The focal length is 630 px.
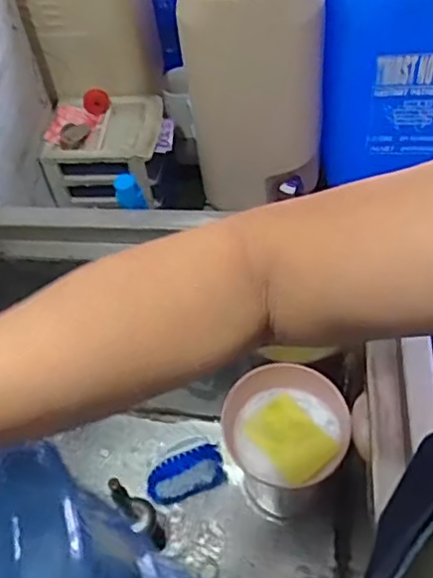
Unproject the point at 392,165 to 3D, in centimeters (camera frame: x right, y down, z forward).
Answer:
(22.5, -15.8, 79.6)

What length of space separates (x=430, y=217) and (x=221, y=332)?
0.374 ft

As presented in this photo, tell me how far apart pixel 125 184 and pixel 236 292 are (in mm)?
376

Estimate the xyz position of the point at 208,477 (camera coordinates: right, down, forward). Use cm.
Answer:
(-1.2, 25.0, 88.1)

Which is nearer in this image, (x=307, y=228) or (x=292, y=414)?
(x=307, y=228)

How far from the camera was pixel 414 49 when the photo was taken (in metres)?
0.665

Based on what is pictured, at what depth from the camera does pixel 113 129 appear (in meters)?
0.882

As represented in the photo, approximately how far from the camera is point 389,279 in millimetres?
267

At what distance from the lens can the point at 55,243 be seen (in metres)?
0.672

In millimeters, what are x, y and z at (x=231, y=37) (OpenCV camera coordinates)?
(18, -290, 698)

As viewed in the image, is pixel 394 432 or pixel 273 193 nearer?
pixel 394 432

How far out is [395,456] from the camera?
0.522 metres

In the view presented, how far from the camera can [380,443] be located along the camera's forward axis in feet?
1.738

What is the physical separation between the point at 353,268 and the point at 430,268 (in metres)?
0.033

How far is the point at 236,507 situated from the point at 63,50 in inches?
26.81

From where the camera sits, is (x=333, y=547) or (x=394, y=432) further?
(x=333, y=547)

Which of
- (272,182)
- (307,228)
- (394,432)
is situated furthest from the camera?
(272,182)

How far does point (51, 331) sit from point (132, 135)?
2.080 feet

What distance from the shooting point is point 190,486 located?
0.880 metres

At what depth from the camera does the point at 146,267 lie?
1.036 ft

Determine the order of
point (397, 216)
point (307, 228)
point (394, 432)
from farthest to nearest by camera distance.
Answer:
point (394, 432) → point (307, 228) → point (397, 216)

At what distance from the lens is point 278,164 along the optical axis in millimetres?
848

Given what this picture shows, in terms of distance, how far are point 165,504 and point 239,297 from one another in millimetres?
648
